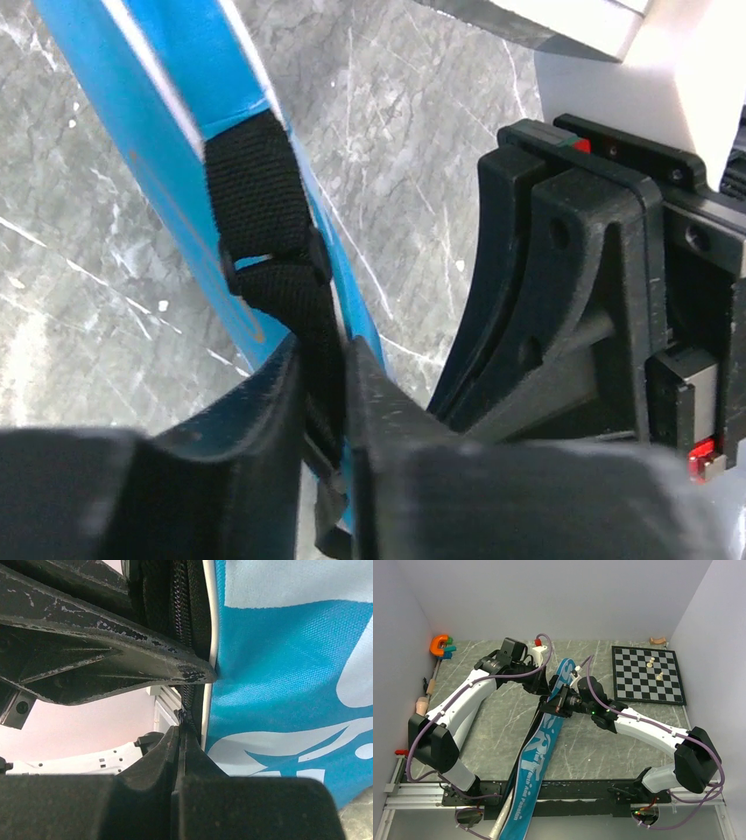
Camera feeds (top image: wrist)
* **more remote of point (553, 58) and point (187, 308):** Point (187, 308)
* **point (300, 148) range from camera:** 0.364m
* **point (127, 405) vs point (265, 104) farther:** Point (127, 405)
